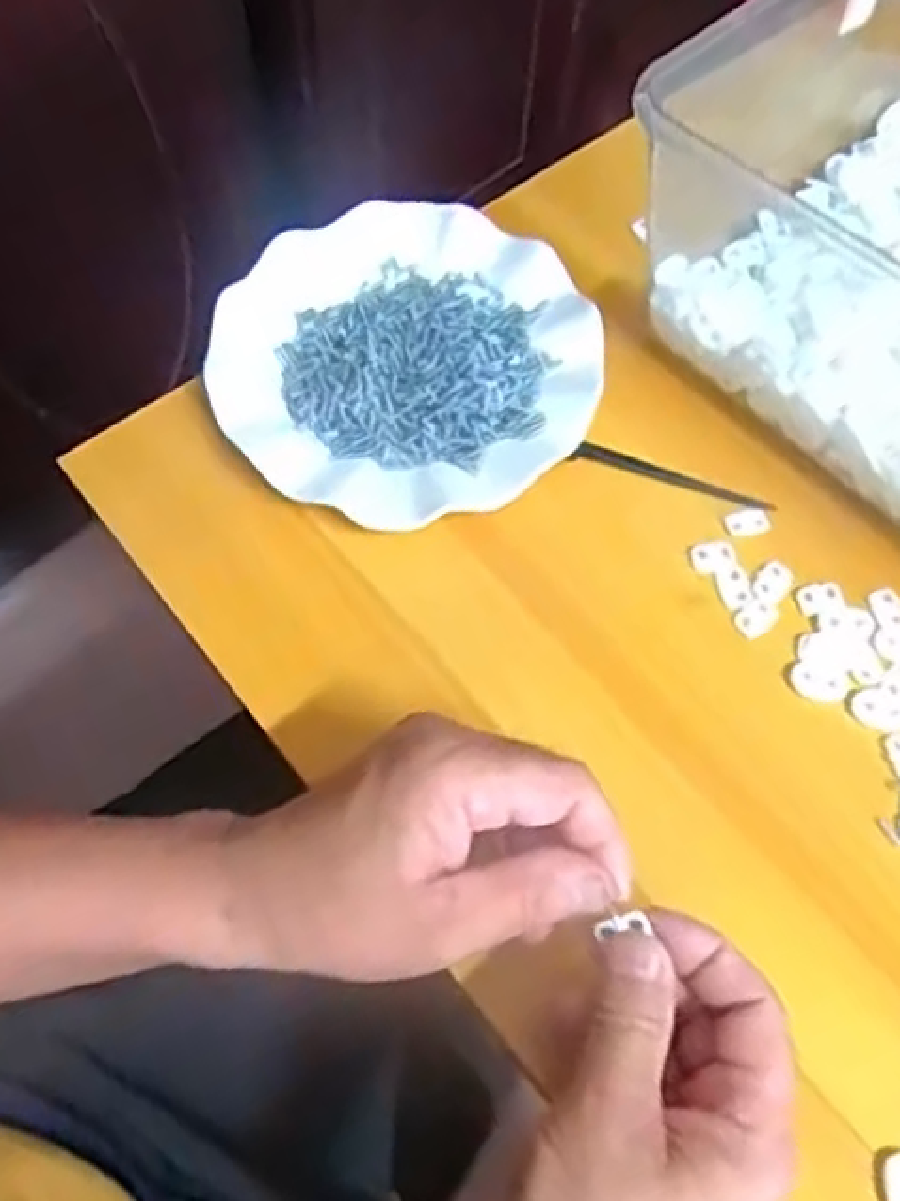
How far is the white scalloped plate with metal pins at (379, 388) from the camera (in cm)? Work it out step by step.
Edge pixels: (202, 365), (604, 365)
Physical size ≈ 19.4 cm
Apparent size = 604 - 202 = 402 px
Focal length ≈ 1080 px
Distance from the camera = focal length * physical size / apparent size = 1080 * 19.4 / 402 = 52.1 cm
